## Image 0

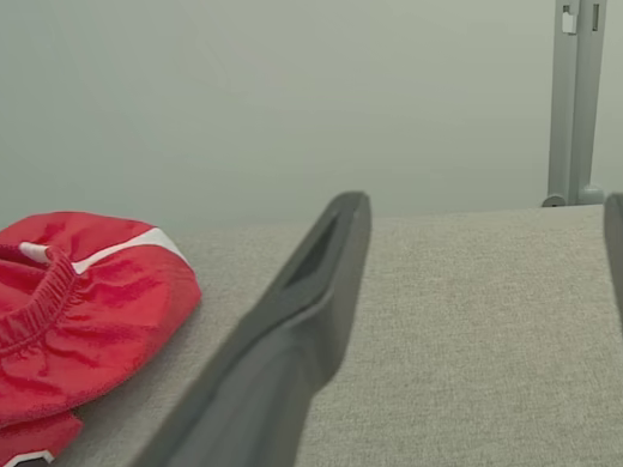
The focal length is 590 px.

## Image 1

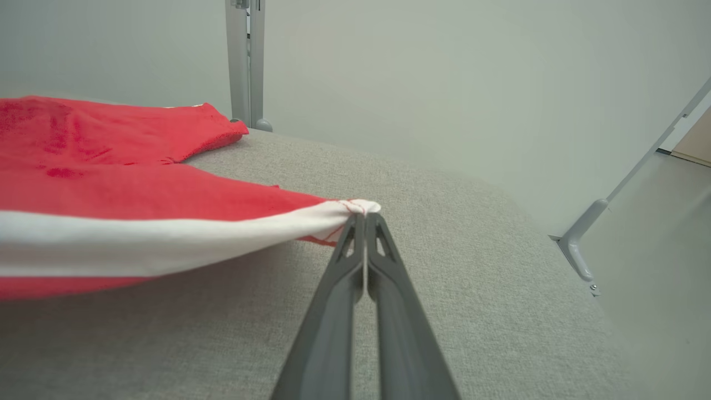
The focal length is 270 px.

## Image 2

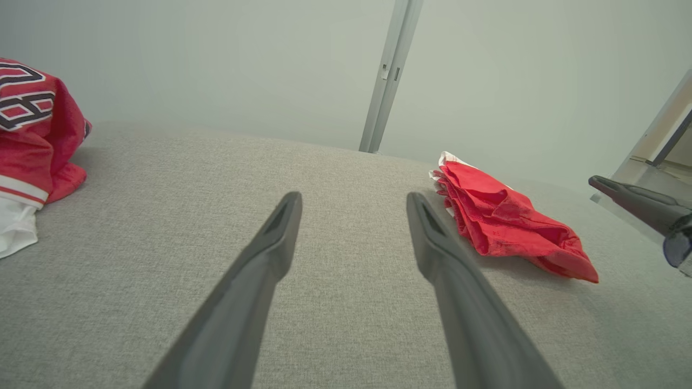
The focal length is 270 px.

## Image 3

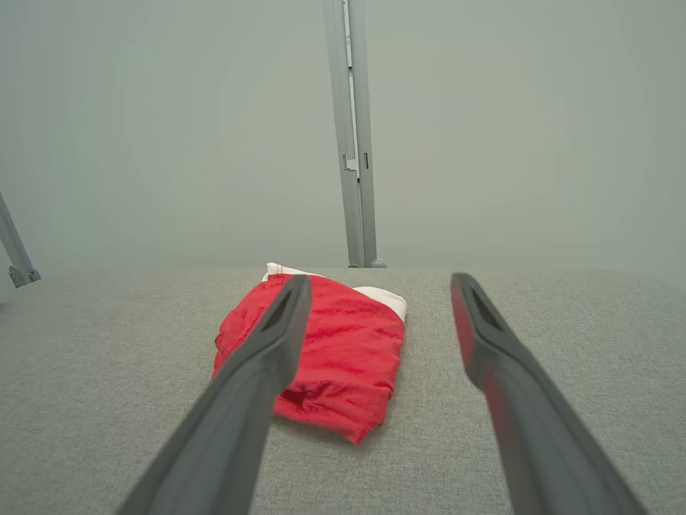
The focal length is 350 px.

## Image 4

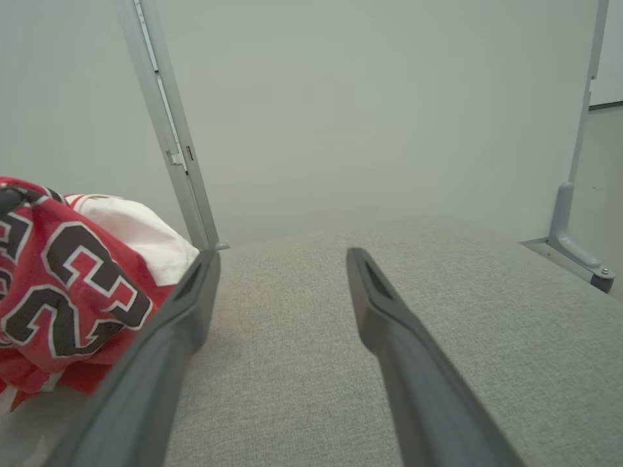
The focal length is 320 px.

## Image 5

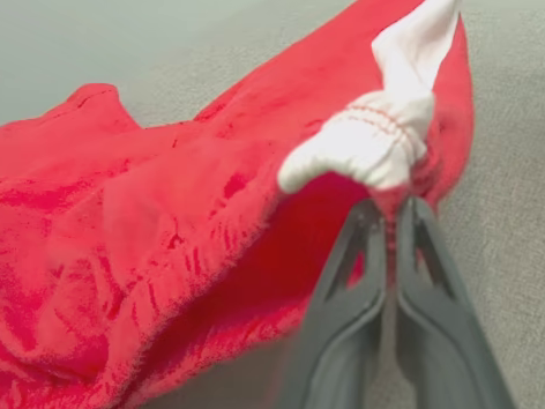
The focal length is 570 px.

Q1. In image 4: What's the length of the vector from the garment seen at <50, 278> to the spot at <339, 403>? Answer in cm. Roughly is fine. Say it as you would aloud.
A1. Twenty-one centimetres.

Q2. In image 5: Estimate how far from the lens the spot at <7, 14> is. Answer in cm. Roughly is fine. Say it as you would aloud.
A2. Seventy-one centimetres.

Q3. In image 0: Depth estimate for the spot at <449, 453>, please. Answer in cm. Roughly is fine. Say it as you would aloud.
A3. Twenty-seven centimetres.

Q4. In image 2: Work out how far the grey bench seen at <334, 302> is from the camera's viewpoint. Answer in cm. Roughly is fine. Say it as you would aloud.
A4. Twenty-two centimetres.

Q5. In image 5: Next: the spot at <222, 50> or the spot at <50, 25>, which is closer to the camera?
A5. The spot at <222, 50>.

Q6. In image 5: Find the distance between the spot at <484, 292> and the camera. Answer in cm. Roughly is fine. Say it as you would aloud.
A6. Twenty-three centimetres.

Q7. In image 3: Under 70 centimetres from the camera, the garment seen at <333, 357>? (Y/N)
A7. Y.

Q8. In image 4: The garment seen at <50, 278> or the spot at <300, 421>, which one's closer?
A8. The garment seen at <50, 278>.

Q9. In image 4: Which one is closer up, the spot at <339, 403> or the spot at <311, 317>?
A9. The spot at <339, 403>.

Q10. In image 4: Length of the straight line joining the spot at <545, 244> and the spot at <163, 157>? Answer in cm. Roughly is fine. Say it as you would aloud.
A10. One hundred ten centimetres.

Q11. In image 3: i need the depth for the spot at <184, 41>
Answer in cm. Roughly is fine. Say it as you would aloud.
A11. Seventy-six centimetres.

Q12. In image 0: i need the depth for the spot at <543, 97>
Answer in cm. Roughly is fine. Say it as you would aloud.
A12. Seventy-two centimetres.

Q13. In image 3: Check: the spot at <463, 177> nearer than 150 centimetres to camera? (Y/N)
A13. Y.

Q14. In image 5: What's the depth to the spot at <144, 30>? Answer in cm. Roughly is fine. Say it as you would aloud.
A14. Eighty-seven centimetres.

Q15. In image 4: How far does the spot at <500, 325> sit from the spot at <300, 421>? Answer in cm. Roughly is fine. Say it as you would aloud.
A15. Twenty centimetres.

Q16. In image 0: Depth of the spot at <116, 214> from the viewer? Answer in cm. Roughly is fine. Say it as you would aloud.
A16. Eighty-seven centimetres.

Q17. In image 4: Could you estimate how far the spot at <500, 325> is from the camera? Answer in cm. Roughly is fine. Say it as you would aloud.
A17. Thirty-one centimetres.

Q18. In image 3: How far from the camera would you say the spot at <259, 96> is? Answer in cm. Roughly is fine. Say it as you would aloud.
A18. Seventy-seven centimetres.

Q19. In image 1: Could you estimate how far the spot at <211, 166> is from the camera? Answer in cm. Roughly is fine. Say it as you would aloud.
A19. Twenty-six centimetres.

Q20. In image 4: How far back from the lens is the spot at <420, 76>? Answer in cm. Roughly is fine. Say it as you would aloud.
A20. Seventy-six centimetres.

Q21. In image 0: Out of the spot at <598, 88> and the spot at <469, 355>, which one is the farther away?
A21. The spot at <598, 88>.

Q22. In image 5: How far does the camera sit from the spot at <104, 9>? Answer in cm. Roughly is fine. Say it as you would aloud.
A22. Eighty-one centimetres.

